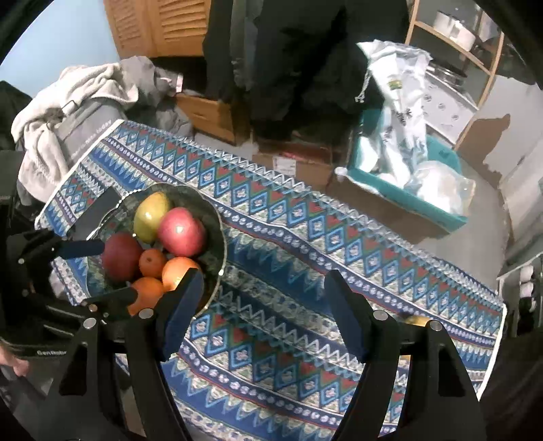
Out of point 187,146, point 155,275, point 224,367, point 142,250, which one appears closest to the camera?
point 224,367

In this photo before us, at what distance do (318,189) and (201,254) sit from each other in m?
0.51

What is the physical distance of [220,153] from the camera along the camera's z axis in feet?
1.23

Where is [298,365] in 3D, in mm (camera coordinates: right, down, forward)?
(47, 192, 224)

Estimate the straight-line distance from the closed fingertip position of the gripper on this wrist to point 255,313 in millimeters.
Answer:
138

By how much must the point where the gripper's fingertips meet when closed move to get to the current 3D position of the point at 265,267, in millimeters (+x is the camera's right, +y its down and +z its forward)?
(2, 26, 139)

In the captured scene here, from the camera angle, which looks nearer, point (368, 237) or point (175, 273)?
point (175, 273)

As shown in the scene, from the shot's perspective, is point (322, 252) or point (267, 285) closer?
point (267, 285)

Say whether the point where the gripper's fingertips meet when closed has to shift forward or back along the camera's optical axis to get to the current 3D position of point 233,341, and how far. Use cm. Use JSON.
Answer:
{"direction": "forward", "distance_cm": 9.4}

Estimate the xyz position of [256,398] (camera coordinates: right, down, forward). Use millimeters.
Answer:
(-8, 230, 197)

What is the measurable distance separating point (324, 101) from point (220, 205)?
39.3cm

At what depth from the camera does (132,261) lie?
0.26m

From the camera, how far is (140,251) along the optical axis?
27.1 cm

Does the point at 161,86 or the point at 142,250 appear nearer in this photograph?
the point at 142,250

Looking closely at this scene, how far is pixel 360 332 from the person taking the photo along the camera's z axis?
0.212 ft

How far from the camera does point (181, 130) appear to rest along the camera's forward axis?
83.7cm

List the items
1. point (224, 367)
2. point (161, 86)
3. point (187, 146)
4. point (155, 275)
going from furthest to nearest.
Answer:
1. point (161, 86)
2. point (187, 146)
3. point (155, 275)
4. point (224, 367)

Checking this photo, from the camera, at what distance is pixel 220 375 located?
20.3 centimetres

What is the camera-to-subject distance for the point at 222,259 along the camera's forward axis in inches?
9.77

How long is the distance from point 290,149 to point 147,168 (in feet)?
1.61

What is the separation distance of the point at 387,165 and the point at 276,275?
0.38 m

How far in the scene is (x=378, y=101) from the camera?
0.39 metres

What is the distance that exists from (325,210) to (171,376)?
0.33 m

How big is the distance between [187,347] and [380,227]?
0.34 metres

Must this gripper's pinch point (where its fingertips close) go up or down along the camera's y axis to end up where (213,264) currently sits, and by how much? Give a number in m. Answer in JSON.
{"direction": "down", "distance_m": 0.022}

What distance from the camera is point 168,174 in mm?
376

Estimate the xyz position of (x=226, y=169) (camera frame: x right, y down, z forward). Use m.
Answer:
(-0.064, -0.089, 0.362)
